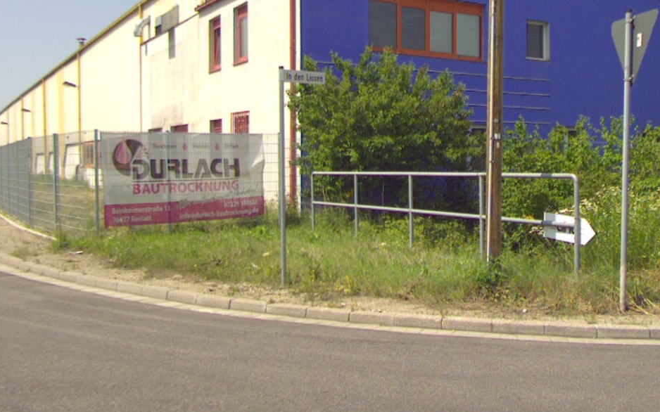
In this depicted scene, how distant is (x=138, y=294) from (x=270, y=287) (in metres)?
1.69

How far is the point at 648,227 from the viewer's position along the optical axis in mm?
9386

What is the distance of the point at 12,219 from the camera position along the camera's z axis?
65.8ft

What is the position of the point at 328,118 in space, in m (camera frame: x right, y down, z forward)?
(-0.04, -1.89, 15.57)

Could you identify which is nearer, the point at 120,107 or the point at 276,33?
the point at 276,33

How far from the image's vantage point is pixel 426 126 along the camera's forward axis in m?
16.2

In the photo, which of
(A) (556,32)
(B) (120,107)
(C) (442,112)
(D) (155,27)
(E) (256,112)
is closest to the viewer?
(C) (442,112)

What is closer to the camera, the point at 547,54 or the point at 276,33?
the point at 276,33

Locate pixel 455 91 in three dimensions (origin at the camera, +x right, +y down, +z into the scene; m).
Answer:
(2.95, -2.60, 16.15)

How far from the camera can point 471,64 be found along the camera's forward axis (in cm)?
1987

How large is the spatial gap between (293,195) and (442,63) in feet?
18.7

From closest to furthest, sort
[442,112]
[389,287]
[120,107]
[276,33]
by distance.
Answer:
[389,287] < [442,112] < [276,33] < [120,107]

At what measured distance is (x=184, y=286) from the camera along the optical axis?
29.2 ft

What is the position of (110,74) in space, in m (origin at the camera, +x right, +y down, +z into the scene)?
(-11.15, -6.47, 35.80)

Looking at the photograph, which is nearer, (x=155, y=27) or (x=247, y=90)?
(x=247, y=90)

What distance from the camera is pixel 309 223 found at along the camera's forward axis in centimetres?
1424

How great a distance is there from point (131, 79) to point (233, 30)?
12.7m

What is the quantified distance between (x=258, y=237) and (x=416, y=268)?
13.2 ft

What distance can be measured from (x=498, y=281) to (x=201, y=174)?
26.0 ft

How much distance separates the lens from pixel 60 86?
4936 cm

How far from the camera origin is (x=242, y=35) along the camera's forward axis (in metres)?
21.0

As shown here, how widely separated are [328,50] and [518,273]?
10.5 metres

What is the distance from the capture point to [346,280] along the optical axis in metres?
8.45
